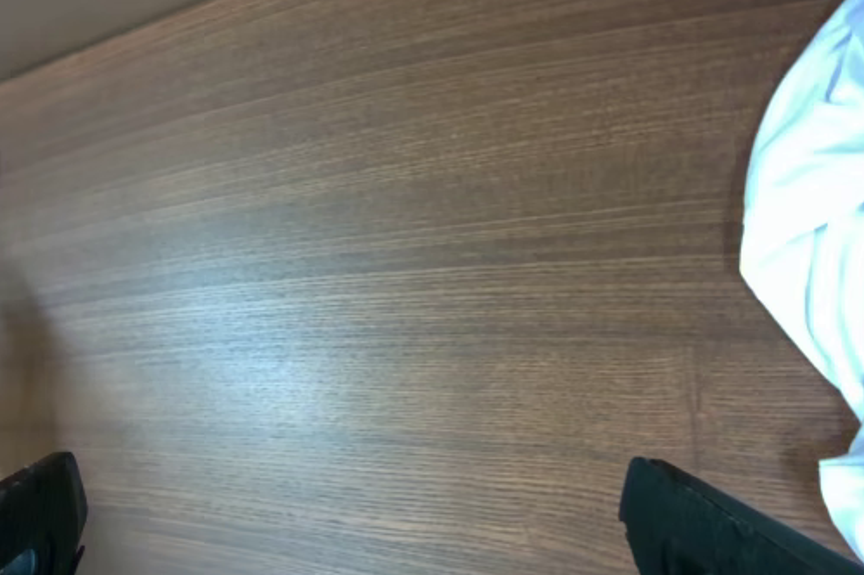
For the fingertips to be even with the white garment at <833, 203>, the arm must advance 16.3 cm.
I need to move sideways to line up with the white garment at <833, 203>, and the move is 20.2 cm right.
